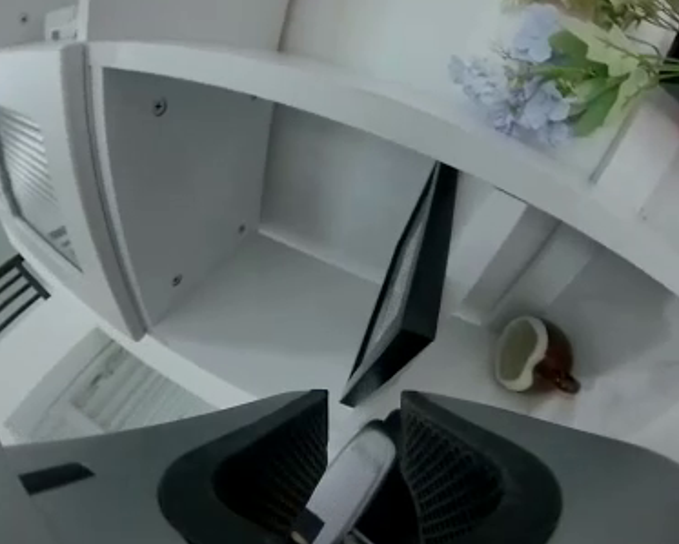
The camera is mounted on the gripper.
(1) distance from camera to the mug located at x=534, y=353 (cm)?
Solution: 26.2 cm.
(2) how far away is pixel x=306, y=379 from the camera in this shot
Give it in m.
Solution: 0.289 m.
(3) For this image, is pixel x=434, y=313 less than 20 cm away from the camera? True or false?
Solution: True.
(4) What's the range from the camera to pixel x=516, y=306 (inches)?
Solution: 14.7 in.
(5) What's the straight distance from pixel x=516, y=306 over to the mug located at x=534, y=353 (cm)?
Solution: 12.9 cm.
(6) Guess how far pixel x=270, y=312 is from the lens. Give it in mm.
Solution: 344 mm.
